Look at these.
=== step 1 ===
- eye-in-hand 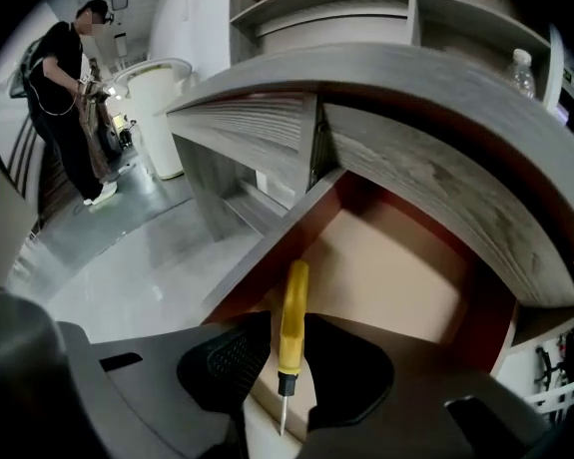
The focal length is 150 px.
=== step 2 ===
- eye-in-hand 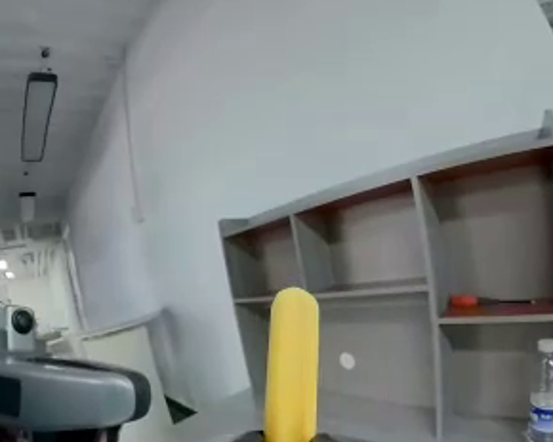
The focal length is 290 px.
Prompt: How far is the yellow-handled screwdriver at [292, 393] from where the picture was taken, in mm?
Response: 93

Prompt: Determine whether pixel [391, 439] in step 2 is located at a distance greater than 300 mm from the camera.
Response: yes

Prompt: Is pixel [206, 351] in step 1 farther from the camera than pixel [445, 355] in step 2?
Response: no

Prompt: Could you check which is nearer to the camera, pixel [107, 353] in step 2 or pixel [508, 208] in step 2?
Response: pixel [508, 208] in step 2

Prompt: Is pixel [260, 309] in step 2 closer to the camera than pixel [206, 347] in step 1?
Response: no

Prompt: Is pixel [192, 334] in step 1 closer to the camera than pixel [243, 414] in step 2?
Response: yes

